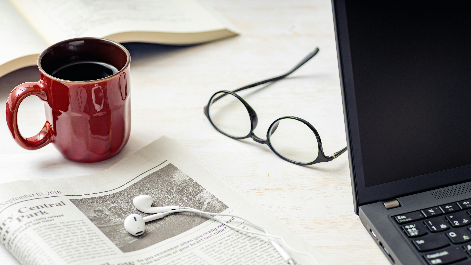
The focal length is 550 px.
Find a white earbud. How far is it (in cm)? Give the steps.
Location: (147, 203)
Edges: (132, 201), (178, 209)
Size in the image = sqrt((178 - 132)^2 + (209 - 201)^2) = 47 px
Actual size ≈ 3.6 cm
Distance from the camera = focal length * actual size / size in the image = 550 * 3.6 / 47 = 42.1 cm
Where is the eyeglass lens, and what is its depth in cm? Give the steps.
Location: (294, 140)
Edges: (272, 126), (317, 156)
Size in the image = sqrt((317 - 272)^2 + (156 - 126)^2) = 54 px
Actual size ≈ 5.1 cm
Distance from the camera = focal length * actual size / size in the image = 550 * 5.1 / 54 = 51.9 cm
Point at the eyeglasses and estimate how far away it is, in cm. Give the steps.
Location: (280, 131)
Edges: (209, 100), (338, 155)
Size in the image = sqrt((338 - 209)^2 + (155 - 100)^2) = 140 px
Actual size ≈ 13.4 cm
Distance from the camera = focal length * actual size / size in the image = 550 * 13.4 / 140 = 52.6 cm
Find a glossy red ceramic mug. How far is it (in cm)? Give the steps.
Location: (78, 101)
Edges: (59, 151), (103, 38)
Size in the image = sqrt((103 - 59)^2 + (151 - 38)^2) = 121 px
Actual size ≈ 9.9 cm
Distance from the camera = focal length * actual size / size in the image = 550 * 9.9 / 121 = 45.0 cm
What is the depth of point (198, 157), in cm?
49.7
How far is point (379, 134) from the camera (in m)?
0.416
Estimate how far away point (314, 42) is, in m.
0.689
